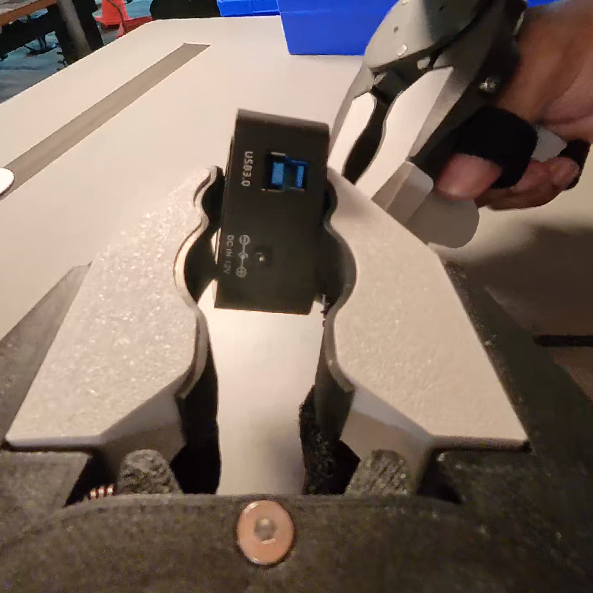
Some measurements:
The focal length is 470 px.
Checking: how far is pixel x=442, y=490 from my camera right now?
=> 6.7 centimeters.
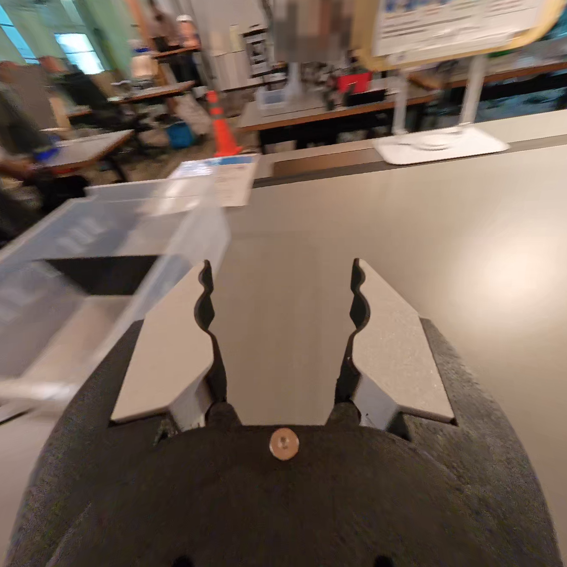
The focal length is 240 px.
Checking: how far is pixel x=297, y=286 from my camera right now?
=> 31.0 centimeters.
